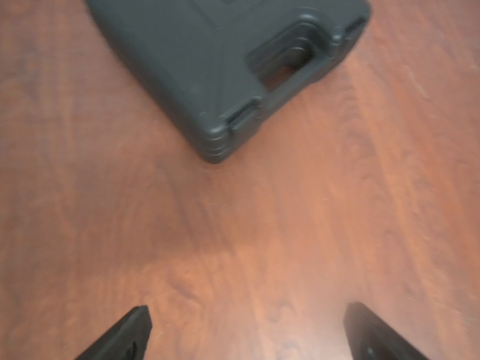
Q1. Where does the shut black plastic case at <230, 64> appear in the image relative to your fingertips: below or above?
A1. Above

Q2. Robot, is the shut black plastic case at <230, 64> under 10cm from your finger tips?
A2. No

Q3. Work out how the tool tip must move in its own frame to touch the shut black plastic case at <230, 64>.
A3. 1.8cm left, then 9.6cm up, then 14.6cm forward

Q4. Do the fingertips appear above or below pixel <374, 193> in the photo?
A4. Below

